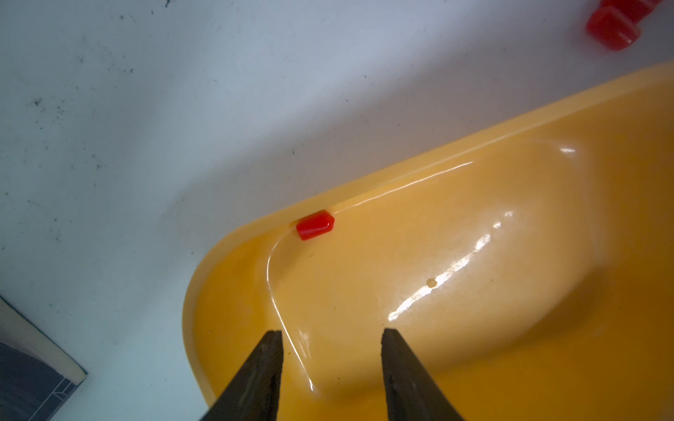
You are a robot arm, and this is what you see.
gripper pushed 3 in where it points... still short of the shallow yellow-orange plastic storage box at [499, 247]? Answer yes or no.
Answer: no
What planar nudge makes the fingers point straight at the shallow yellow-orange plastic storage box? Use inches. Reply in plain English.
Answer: The offset is 4.1 in to the right and 0.1 in up.
